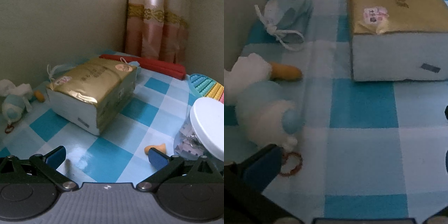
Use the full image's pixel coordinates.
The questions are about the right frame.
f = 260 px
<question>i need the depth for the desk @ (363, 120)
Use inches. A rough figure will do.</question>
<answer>8 inches</answer>
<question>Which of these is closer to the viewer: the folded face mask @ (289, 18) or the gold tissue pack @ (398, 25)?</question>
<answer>the gold tissue pack</answer>
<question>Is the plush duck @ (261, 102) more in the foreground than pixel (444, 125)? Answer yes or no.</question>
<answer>yes</answer>
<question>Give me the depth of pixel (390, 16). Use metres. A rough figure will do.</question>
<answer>0.19 metres</answer>
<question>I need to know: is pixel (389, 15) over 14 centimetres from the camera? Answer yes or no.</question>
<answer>yes</answer>
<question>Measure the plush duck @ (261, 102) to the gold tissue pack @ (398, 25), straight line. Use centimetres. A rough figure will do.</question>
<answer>12 centimetres</answer>
